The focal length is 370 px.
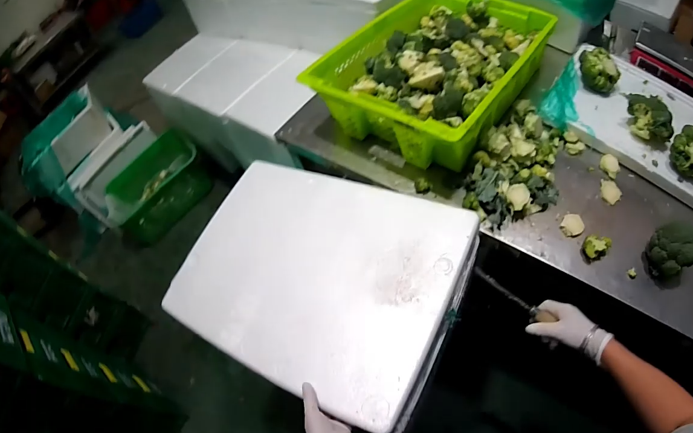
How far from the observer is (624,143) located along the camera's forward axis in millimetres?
701

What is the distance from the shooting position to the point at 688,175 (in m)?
0.600

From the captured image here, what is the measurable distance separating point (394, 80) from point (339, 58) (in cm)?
16.0

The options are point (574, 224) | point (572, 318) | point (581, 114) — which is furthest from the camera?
point (581, 114)

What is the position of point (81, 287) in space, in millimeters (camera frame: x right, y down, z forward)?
(-1197, 306, 1336)

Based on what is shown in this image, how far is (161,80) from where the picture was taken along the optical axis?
5.306 feet

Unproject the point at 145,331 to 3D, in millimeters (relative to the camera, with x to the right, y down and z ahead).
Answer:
(-1061, 582, 1672)

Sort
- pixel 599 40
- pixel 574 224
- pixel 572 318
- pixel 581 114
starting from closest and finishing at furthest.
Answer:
1. pixel 572 318
2. pixel 574 224
3. pixel 581 114
4. pixel 599 40

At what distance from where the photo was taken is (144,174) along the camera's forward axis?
212.9 centimetres

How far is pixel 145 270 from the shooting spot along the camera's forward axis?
6.127 feet

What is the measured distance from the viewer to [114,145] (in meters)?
1.883

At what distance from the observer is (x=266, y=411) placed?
136.0cm

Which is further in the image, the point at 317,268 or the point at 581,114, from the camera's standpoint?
the point at 581,114

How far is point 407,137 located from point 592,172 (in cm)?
43.7

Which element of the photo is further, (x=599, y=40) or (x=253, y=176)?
(x=599, y=40)

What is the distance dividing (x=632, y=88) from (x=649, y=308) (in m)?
0.696

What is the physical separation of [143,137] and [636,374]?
2.371 meters

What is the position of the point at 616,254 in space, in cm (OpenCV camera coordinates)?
(53.0, 7.4, 59.4)

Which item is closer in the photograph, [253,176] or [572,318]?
[572,318]

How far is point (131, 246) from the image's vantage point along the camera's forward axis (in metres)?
1.904

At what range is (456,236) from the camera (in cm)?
62.7

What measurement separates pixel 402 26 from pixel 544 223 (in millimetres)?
681

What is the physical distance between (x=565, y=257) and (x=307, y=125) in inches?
27.39
